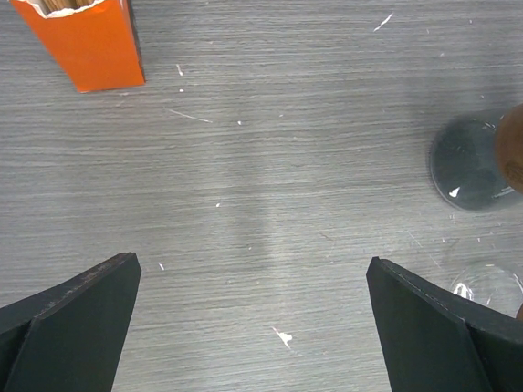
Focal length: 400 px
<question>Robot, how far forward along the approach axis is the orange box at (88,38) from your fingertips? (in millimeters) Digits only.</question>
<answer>153</answer>
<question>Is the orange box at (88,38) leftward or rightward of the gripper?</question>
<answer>left</answer>
